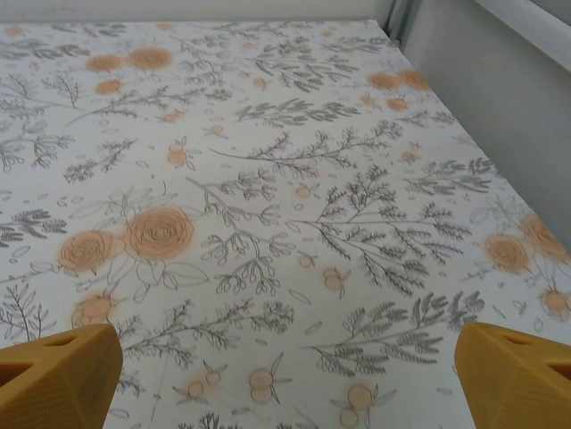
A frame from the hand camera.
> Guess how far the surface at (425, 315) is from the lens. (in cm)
About 19.6 cm
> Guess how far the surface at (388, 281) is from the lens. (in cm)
About 20.8 cm
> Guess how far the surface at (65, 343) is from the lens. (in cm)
About 8.1 cm
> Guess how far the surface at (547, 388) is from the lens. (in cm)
About 6.4 cm
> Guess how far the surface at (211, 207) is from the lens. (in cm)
About 22.8 cm
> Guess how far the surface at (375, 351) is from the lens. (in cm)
About 18.1 cm
